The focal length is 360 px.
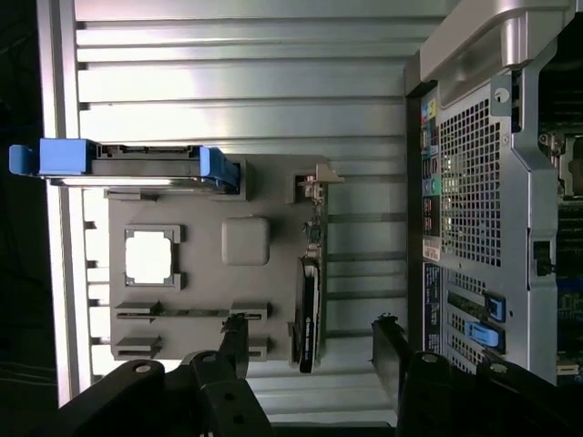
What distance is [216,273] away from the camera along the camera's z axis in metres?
0.360

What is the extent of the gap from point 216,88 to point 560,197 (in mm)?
357

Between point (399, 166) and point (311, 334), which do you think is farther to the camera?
point (399, 166)

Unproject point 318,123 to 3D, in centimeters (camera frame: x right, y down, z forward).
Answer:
(2.8, -10.0, 36.1)

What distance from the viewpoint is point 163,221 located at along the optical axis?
1.169 feet

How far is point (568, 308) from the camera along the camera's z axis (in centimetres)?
35.4

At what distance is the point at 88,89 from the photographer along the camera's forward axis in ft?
1.180

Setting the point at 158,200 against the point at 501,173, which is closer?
the point at 501,173

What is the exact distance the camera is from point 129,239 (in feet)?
1.122

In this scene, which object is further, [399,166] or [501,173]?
[399,166]

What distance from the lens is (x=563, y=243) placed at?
1.145 feet

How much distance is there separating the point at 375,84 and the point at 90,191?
30.8cm

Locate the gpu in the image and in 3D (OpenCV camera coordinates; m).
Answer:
(310, 309), at (0.016, 0.069, 0.287)

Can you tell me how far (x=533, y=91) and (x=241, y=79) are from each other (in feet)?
0.828

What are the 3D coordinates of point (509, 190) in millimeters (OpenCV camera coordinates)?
(132, -19, 214)

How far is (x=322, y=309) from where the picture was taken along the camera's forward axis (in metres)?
0.360

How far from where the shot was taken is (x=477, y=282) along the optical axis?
0.254 metres

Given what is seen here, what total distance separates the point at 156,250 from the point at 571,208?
1.334ft
